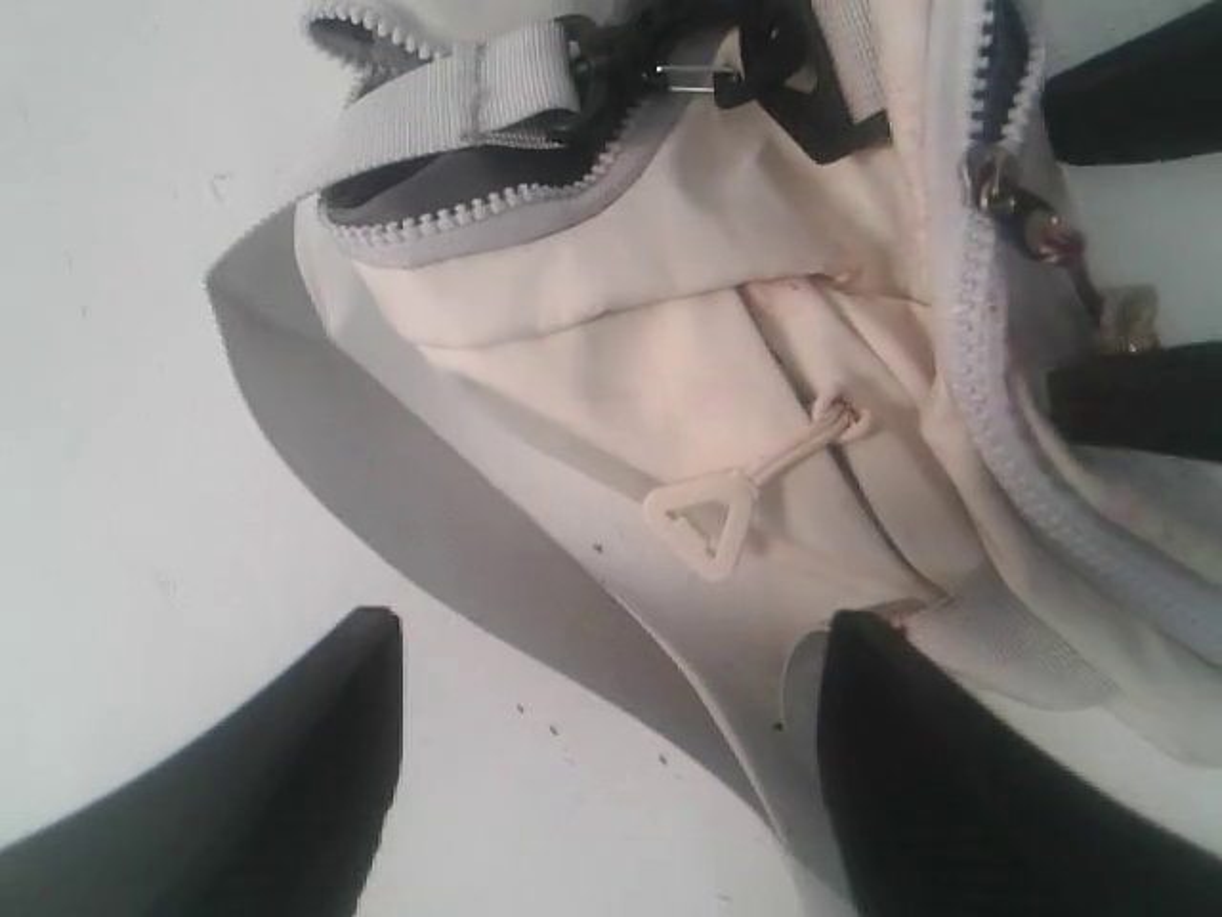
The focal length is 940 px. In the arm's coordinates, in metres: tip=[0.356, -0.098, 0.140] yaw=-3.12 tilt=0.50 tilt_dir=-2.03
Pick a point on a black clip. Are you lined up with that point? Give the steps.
Black clip: at (764, 77)
Spot straight below the gripper: (486, 576)
Error right in the image ~ 0.045 m
Error up in the image ~ 0.107 m
Image right, in the arm's axes = (cos(yaw), sin(yaw)) = (cos(-3.12), sin(-3.12)) = (-1.000, -0.022)
Image up, in the arm's axes = (-sin(yaw), cos(yaw)) = (0.022, -1.000)
Move = error right * image right + error up * image up = 0.045 * (-1.000, -0.022) + 0.107 * (0.022, -1.000) = (-0.043, -0.108) m
Target = tip + move = (0.356, -0.098) + (-0.043, -0.108) = (0.313, -0.206) m
Distance to move = sqrt((-0.043)**2 + (-0.108)**2) = 0.116 m
Lined up (within 0.02 m)? 0.116 >= 0.02, so no
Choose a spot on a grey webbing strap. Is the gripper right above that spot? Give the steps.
Grey webbing strap: at (421, 497)
Spot straight below the gripper: (486, 576)
Error right in the image ~ -0.018 m
Error up in the image ~ 0.020 m
Image right, in the arm's axes = (cos(yaw), sin(yaw)) = (cos(-3.12), sin(-3.12)) = (-1.000, -0.022)
Image up, in the arm's axes = (-sin(yaw), cos(yaw)) = (0.022, -1.000)
Move = error right * image right + error up * image up = -0.018 * (-1.000, -0.022) + 0.020 * (0.022, -1.000) = (0.018, -0.020) m
Target = tip + move = (0.356, -0.098) + (0.018, -0.020) = (0.374, -0.118) m
Distance to move = sqrt(0.018**2 + (-0.020)**2) = 0.027 m
Lined up (within 0.02 m)? 0.027 >= 0.02, so no
